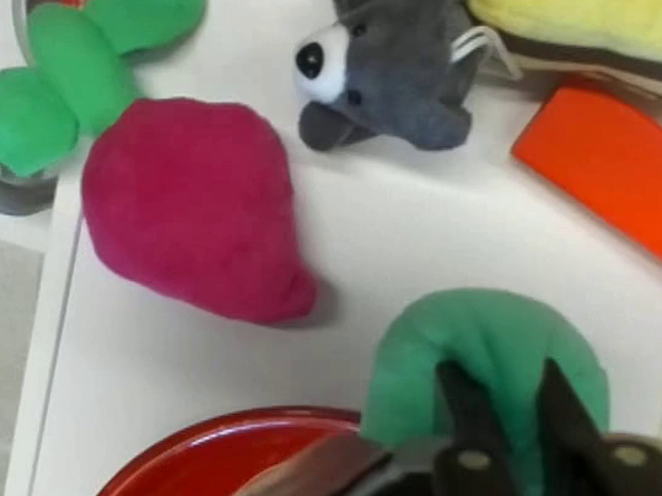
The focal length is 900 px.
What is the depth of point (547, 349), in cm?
16.9
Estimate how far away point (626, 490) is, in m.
0.122
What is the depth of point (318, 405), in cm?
29.8
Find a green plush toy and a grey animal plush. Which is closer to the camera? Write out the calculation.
Green plush toy: at (52, 101), depth ≈ 26.2 cm
Grey animal plush: at (385, 80), depth ≈ 21.7 cm
Depths: 21.7 < 26.2
Answer: grey animal plush
